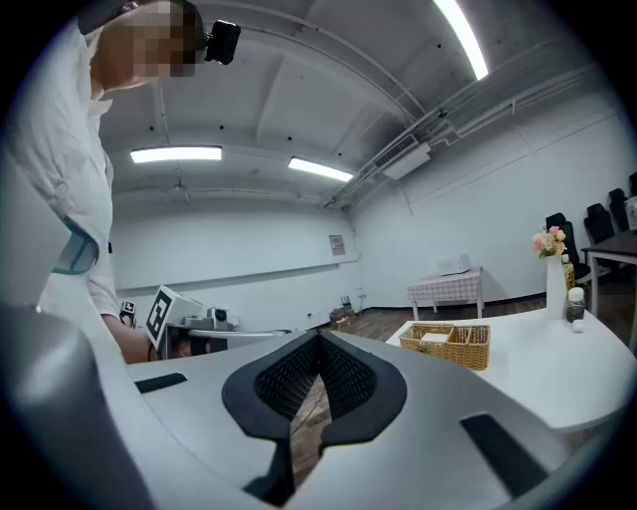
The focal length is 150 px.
Operator: Based on this photo, what's the distance between the box located at (x=447, y=344) and the point at (x=285, y=310)? Don't guess: give None if it isn't shown.
Robot: ~3.00 metres
